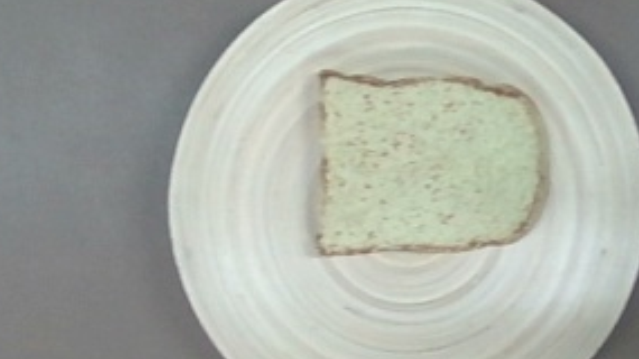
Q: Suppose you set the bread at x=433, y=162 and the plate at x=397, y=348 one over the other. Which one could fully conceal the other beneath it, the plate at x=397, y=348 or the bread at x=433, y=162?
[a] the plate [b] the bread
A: [a] the plate
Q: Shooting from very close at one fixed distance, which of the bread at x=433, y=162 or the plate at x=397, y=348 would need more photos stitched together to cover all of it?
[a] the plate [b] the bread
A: [a] the plate
